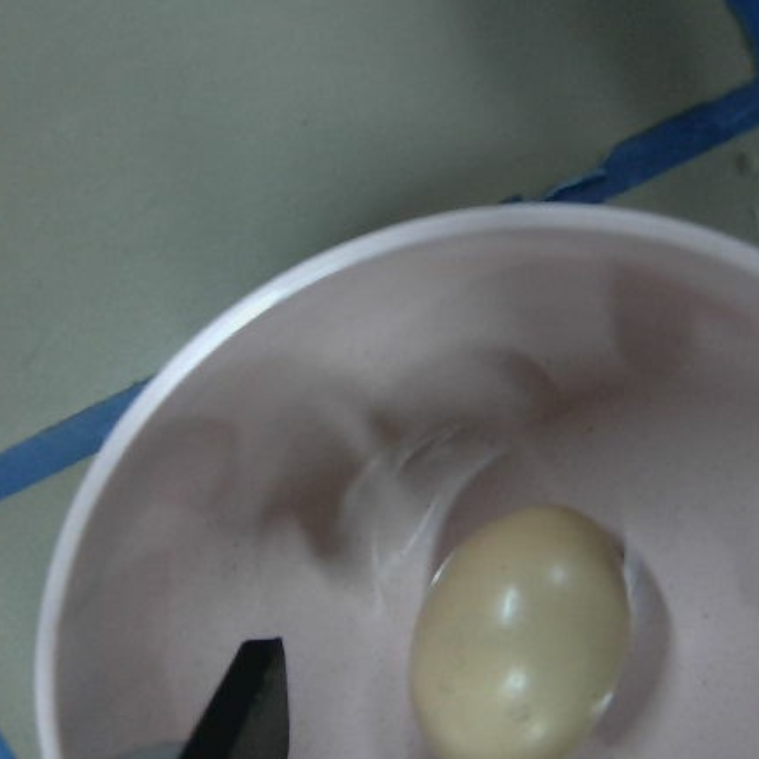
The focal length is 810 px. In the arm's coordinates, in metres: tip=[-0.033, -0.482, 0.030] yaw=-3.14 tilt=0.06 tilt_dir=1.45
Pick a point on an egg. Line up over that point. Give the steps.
Egg: at (521, 637)
Spot straight below the gripper: (523, 658)
Gap right in the picture ≈ 0.000 m
Gap up in the picture ≈ 0.007 m
Picture right, in the arm's axes = (cos(yaw), sin(yaw)) = (cos(-3.14), sin(-3.14)) = (-1.000, -0.002)
Picture up, in the arm's axes = (-sin(yaw), cos(yaw)) = (0.002, -1.000)
Move = gap right · picture right + gap up · picture up = 0.000 · (-1.000, -0.002) + 0.007 · (0.002, -1.000) = (0.000, -0.007) m
Goal = tip + move = (-0.033, -0.482) + (0.000, -0.007) = (-0.033, -0.489) m
Distance to move = √(0.000² + (-0.007)²) = 0.007 m
Lined up before moving (within 0.02 m)? 0.007 < 0.02, so yes
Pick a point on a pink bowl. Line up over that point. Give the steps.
Pink bowl: at (686, 383)
Spot straight below the gripper: (523, 658)
Gap right in the picture ≈ 0.032 m
Gap up in the picture ≈ 0.054 m
Picture right, in the arm's axes = (cos(yaw), sin(yaw)) = (cos(-3.14), sin(-3.14)) = (-1.000, -0.002)
Picture up, in the arm's axes = (-sin(yaw), cos(yaw)) = (0.002, -1.000)
Move = gap right · picture right + gap up · picture up = 0.032 · (-1.000, -0.002) + 0.054 · (0.002, -1.000) = (-0.032, -0.054) m
Goal = tip + move = (-0.033, -0.482) + (-0.032, -0.054) = (-0.065, -0.536) m
Distance to move = √((-0.032)² + (-0.054)²) = 0.063 m
Lined up before moving (within 0.02 m)? 0.063 ≥ 0.02, so no
